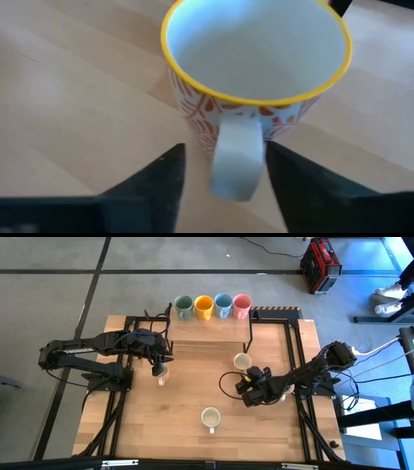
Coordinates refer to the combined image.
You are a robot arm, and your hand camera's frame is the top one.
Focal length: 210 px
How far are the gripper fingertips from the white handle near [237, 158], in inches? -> 1.0
